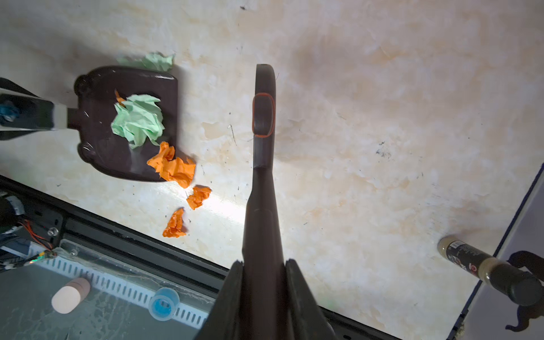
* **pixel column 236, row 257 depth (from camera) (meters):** 0.358
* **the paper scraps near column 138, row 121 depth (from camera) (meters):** 0.304
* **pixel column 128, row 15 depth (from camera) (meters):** 0.315
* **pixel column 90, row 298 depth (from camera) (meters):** 0.370
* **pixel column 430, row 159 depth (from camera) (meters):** 0.329
